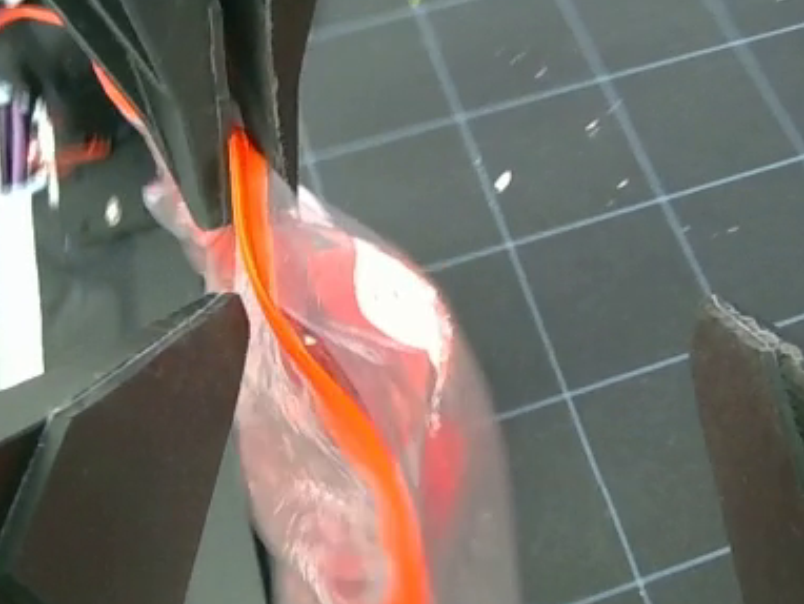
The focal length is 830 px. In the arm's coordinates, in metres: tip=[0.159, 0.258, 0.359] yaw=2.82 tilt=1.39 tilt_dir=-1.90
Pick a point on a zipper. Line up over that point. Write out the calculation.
Zipper: at (354, 440)
Where the gripper would land: (467, 563)
Gap right in the image ≈ -0.023 m
Gap up in the image ≈ -0.013 m, ignoring height (the point only appears above the landing spot because of the viewpoint)
Image right, in the arm's axes = (cos(yaw), sin(yaw)) = (cos(2.82), sin(2.82)) = (-0.949, 0.316)
Image up, in the arm's axes = (-sin(yaw), cos(yaw)) = (-0.316, -0.949)
Move = gap right × image right + gap up × image up = -0.023 × (-0.949, 0.316) + (-0.013) × (-0.316, -0.949) = (0.026, 0.005) m
Target = tip + move = (0.159, 0.258) + (0.026, 0.005) = (0.185, 0.263) m
Length of the move = √(0.026² + 0.005²) = 0.026 m
Already lined up (within 0.02 m)? 0.026 ≥ 0.02, so no
